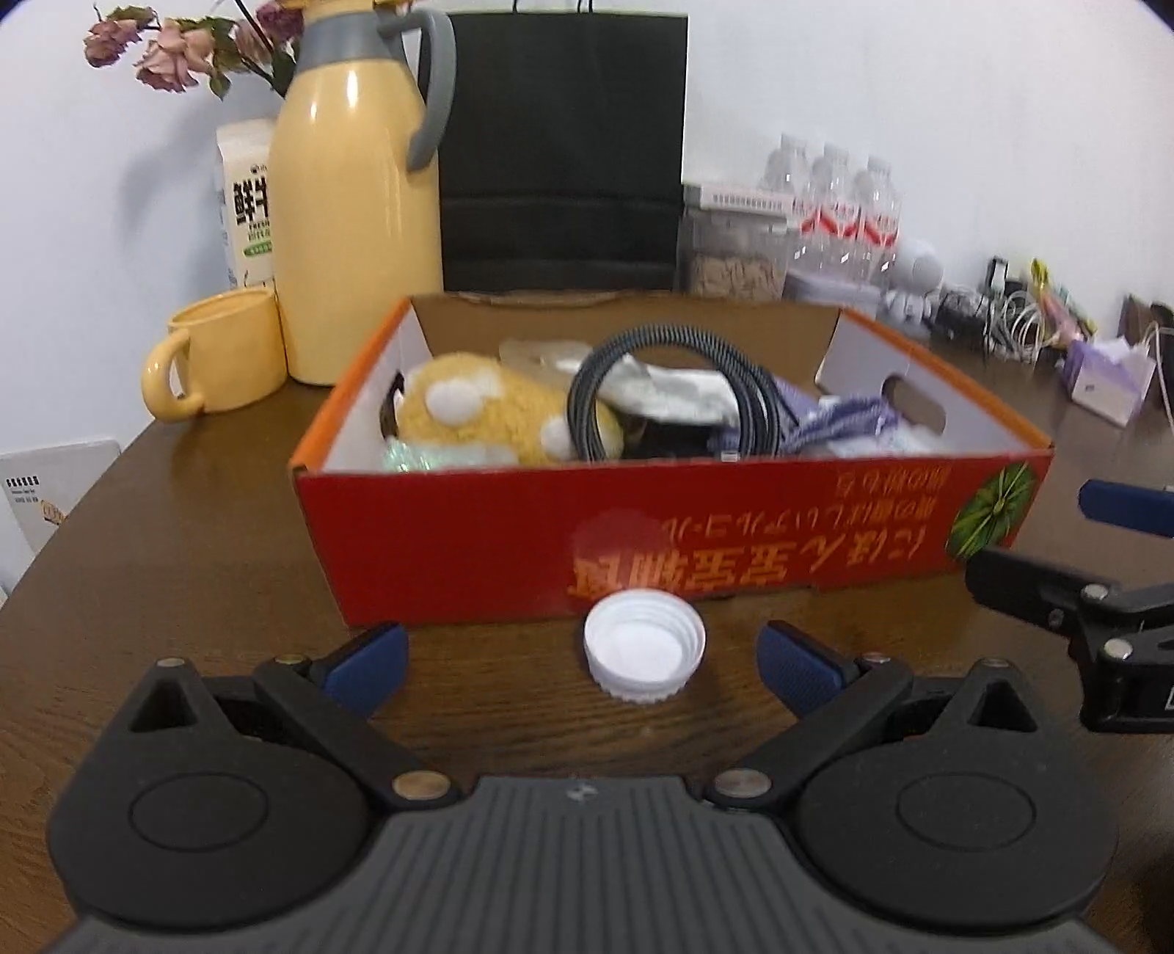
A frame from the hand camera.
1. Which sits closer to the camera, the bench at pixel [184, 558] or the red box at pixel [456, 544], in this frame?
The red box.
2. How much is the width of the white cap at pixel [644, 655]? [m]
Approx. 0.041 m.
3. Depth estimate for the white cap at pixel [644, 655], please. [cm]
Approx. 17.2 cm.
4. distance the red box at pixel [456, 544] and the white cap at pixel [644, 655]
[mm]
Approx. 71 mm.
